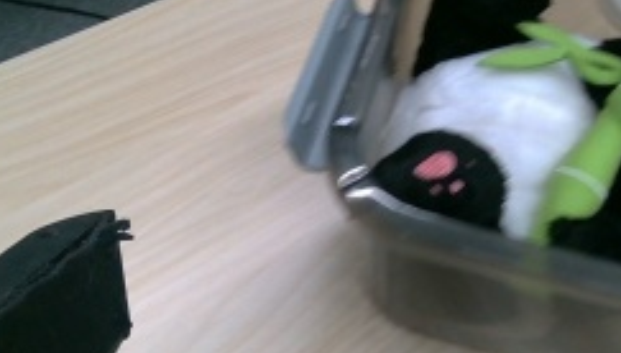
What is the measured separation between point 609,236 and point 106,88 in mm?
311

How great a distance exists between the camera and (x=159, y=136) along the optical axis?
0.348m

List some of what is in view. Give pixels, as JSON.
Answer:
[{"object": "bin wall", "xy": [468, 280]}]

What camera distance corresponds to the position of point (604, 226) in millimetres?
190

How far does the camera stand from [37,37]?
1.318 m

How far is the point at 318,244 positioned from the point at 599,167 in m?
0.155

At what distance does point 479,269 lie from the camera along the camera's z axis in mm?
161

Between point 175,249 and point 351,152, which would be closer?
point 351,152

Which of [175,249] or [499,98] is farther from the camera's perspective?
[175,249]

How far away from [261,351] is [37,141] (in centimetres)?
19.4

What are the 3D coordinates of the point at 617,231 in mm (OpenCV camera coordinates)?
(110, 20, 191)

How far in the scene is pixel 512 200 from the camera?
200 millimetres

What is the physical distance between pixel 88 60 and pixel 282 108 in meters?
0.139

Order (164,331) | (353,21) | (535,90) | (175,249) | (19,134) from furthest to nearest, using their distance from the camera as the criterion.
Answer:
(19,134), (175,249), (164,331), (353,21), (535,90)

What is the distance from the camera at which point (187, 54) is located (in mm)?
387

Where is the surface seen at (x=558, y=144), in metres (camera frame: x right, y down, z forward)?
(0.094, -0.012, 0.204)

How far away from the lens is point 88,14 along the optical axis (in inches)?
53.50

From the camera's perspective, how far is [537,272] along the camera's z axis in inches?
6.09
